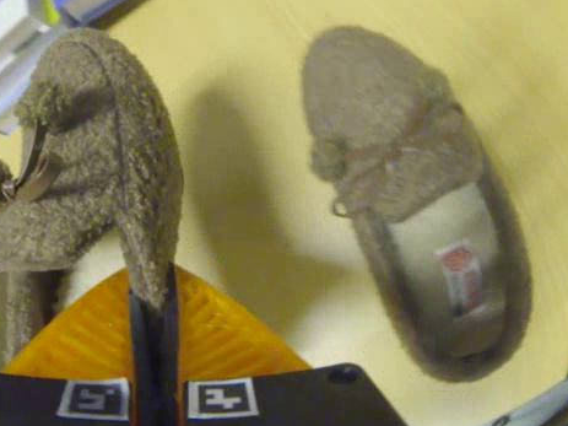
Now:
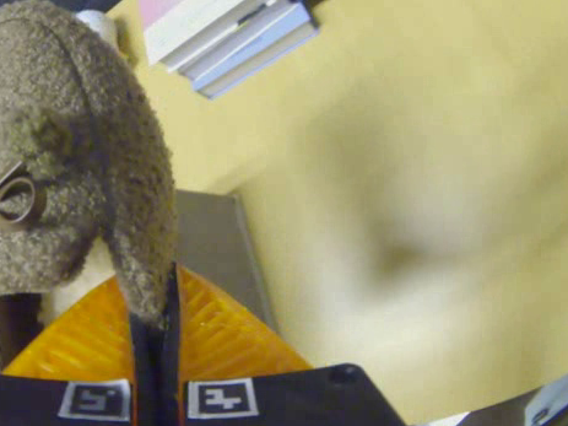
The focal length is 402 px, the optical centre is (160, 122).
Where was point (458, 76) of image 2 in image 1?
[242, 93]
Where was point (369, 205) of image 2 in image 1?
hidden
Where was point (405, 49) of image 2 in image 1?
[185, 68]
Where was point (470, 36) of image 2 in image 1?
[262, 45]
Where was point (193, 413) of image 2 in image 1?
on the gripper
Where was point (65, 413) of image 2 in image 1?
on the gripper
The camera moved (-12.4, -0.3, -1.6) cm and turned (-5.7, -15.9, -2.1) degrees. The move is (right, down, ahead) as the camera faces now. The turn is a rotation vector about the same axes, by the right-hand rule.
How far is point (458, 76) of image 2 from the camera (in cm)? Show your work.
Same point in image 1: (242, 93)
Lens distortion: too large to triangulate
Depth by eye ≈ 29.2 cm
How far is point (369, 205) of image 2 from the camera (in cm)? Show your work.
Same point in image 1: hidden, so can't triangulate
Depth by eye ≈ 32.2 cm
